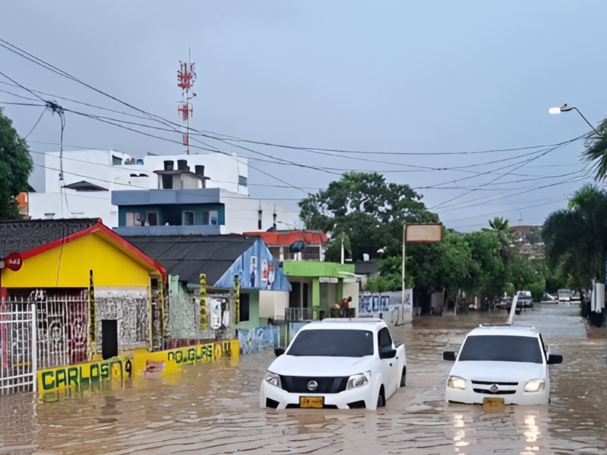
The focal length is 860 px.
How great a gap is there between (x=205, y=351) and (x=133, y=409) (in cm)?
1096

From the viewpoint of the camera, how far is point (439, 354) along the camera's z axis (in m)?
29.2

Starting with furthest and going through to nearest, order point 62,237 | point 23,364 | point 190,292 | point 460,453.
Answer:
point 190,292, point 62,237, point 23,364, point 460,453

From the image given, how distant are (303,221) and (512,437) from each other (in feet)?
203

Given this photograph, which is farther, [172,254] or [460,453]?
[172,254]

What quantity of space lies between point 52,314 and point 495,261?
61.3m

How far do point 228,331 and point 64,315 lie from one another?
462 inches

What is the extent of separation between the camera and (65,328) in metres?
19.0

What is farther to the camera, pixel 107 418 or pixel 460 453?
pixel 107 418

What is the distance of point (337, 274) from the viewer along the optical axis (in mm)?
49375

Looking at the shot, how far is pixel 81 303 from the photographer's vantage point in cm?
2109

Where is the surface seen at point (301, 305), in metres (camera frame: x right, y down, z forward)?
(-0.13, 4.39, 48.09)

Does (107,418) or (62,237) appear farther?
(62,237)

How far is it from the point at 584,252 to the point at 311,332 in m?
32.3

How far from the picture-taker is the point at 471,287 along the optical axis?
236 ft

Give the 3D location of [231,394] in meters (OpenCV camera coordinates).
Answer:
(-1.49, 3.46, 17.78)

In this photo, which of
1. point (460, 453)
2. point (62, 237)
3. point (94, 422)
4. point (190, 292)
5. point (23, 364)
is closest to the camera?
point (460, 453)

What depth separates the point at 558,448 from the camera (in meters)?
11.1

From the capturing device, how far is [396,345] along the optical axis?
57.1 feet

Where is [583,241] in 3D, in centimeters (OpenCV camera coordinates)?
(1448, 73, 4441)

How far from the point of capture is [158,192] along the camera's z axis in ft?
209

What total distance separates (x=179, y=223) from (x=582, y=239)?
1248 inches

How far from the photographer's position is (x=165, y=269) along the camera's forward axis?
28.6m
